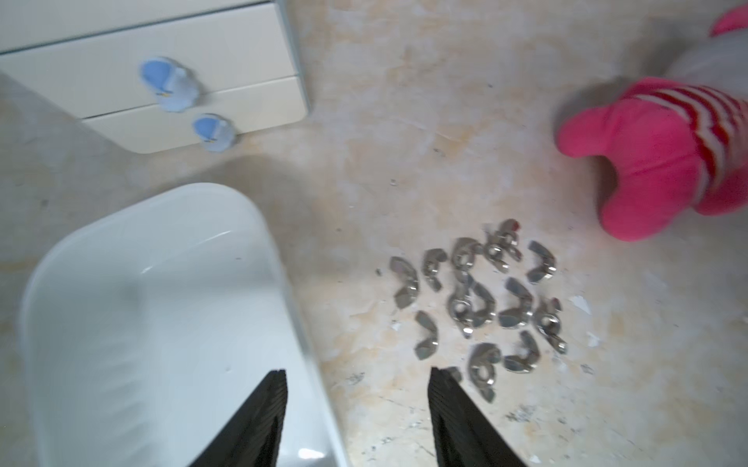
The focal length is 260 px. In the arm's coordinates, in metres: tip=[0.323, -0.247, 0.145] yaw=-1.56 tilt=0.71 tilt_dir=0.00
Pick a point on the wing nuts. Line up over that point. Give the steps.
Wing nuts: at (489, 306)
Spot straight below the gripper: (363, 336)
Error right in the picture: about 0.106 m
Error up in the picture: about 0.023 m
Picture right, in the arm's axes = (cos(yaw), sin(yaw)) = (cos(-1.56), sin(-1.56)) = (0.011, -1.000)
Picture up, in the arm's axes = (-sin(yaw), cos(yaw)) = (1.000, 0.011)
Move = error right * picture right + error up * picture up = 0.106 * (0.011, -1.000) + 0.023 * (1.000, 0.011) = (0.024, -0.106) m
New position = tip + move = (0.323, -0.247) + (0.024, -0.106) = (0.347, -0.353) m
Length of the move = sqrt(0.024^2 + (-0.106)^2) = 0.109 m
Lined up to begin with (within 0.02 m)? 0.109 >= 0.02, so no
